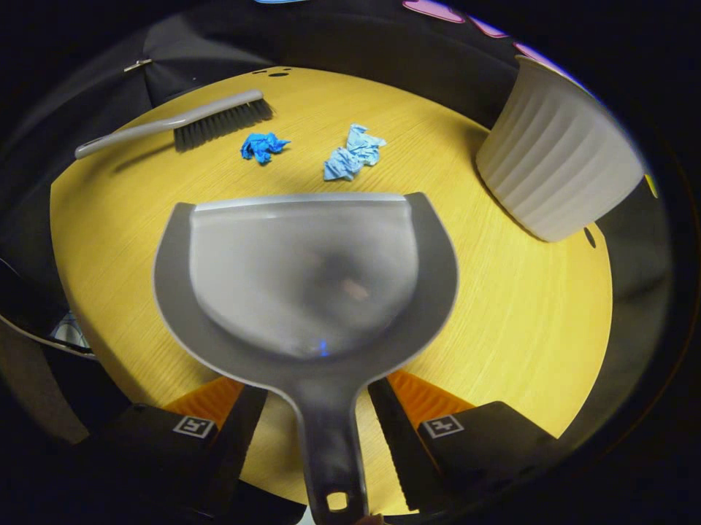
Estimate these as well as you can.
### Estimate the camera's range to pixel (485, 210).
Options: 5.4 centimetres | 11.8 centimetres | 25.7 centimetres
25.7 centimetres

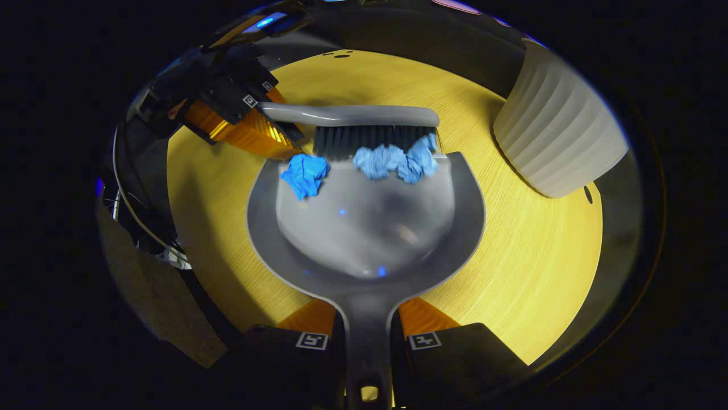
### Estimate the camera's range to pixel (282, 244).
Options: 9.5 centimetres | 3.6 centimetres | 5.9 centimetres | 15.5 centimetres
15.5 centimetres

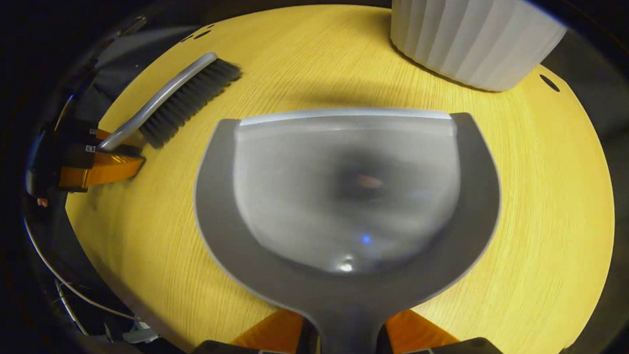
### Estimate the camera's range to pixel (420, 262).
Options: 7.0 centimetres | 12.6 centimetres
12.6 centimetres

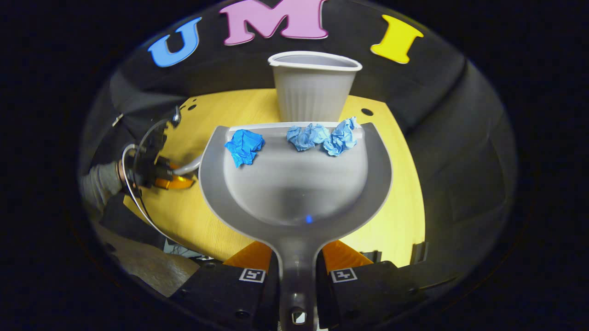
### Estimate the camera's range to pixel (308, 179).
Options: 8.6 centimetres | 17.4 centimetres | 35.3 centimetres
17.4 centimetres

